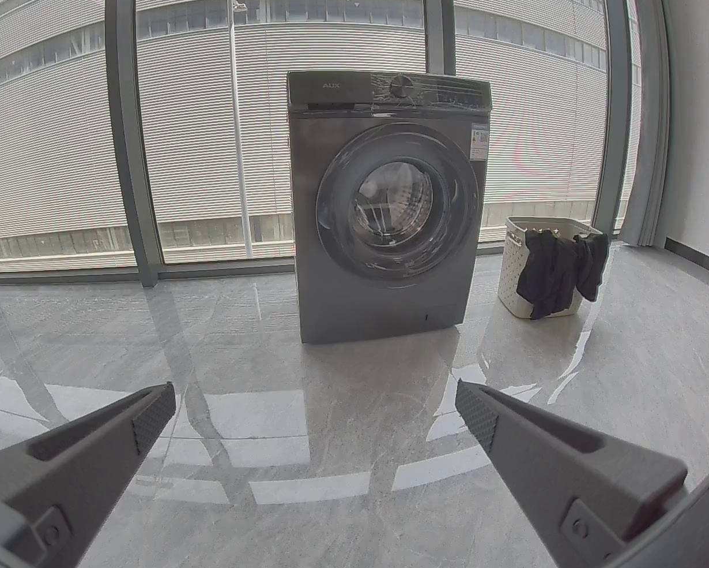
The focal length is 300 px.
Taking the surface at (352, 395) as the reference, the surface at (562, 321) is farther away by 298 millimetres.
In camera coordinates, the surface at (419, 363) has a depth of 954 millimetres.
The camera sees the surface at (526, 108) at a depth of 1430 millimetres.
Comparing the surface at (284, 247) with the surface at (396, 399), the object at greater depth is the surface at (284, 247).
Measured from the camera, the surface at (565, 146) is 1605 millimetres away.
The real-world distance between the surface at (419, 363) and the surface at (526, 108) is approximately 1532 millimetres.
